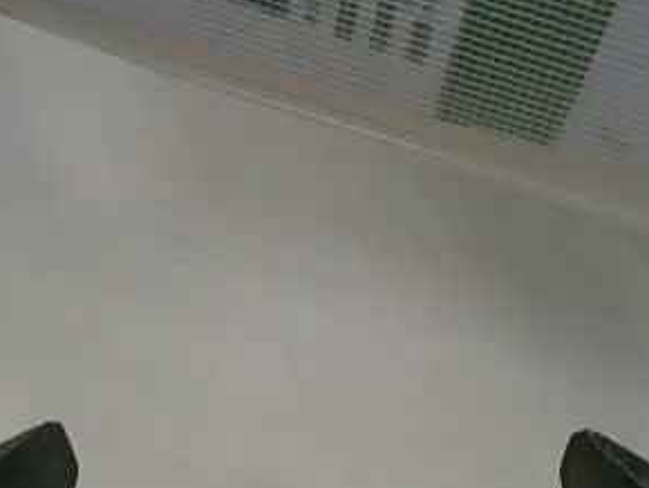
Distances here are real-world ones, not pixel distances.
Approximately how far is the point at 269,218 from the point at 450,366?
0.117 metres

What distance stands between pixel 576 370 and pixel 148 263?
0.659ft

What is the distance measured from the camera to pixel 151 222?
43.0 centimetres

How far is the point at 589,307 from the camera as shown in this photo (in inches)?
15.77

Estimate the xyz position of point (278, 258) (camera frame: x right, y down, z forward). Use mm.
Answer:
(-21, 8, 417)

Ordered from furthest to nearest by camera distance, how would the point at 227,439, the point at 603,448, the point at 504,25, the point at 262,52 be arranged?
the point at 227,439, the point at 262,52, the point at 504,25, the point at 603,448

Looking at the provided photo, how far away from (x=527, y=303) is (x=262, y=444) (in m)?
0.139

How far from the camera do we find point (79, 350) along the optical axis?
1.257ft

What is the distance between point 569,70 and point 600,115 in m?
0.016

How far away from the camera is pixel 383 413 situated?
36.4cm

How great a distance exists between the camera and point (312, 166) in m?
0.455

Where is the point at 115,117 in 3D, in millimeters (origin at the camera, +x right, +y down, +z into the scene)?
(-110, -65, 477)

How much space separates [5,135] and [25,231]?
0.223 ft

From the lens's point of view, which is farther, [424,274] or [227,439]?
[424,274]

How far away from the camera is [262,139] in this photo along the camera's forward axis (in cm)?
46.7

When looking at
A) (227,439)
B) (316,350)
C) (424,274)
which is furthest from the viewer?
(424,274)

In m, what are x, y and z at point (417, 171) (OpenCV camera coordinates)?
(0.048, -0.036, 0.455)

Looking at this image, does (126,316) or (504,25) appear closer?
(504,25)

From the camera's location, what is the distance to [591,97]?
25.4cm

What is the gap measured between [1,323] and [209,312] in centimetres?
9.2

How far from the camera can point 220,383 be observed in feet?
1.223

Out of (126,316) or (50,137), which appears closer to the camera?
(126,316)

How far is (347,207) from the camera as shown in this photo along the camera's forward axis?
1.437 ft
